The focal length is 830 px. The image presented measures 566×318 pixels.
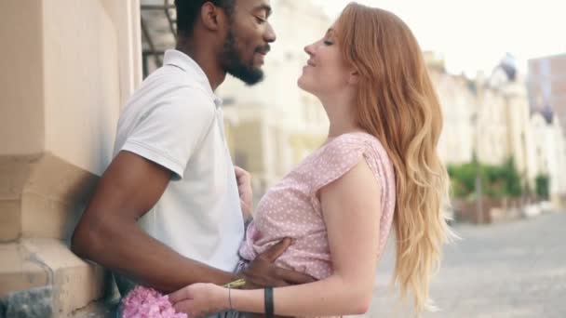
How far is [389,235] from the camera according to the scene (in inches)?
108

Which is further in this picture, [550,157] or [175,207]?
[550,157]

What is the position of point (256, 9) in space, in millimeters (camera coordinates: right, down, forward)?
(-97, -548, 3045)

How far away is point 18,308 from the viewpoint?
1911 mm

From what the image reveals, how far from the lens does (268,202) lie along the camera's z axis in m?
2.55

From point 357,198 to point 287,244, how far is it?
0.85ft

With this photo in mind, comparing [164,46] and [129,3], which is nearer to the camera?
[129,3]

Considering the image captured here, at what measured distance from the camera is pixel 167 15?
542cm

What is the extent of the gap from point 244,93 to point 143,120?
120 ft

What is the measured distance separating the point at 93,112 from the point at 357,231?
981 mm

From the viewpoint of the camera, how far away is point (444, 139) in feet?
189

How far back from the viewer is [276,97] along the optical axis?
130 feet

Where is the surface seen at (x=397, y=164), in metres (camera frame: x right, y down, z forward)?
(0.36, 0.02, 2.59)

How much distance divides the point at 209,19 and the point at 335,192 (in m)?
0.90

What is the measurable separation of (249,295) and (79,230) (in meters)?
0.51

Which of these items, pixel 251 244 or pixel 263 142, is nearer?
pixel 251 244

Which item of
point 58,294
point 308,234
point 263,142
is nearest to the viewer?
point 58,294

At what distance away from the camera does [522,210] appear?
52.2 metres

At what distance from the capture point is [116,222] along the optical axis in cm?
221

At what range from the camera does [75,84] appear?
2412mm

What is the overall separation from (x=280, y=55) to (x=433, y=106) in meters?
37.2

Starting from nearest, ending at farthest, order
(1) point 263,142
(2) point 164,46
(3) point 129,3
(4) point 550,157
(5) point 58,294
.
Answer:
(5) point 58,294, (3) point 129,3, (2) point 164,46, (1) point 263,142, (4) point 550,157

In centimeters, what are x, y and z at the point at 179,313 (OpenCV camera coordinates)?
(-28, 42, 227)
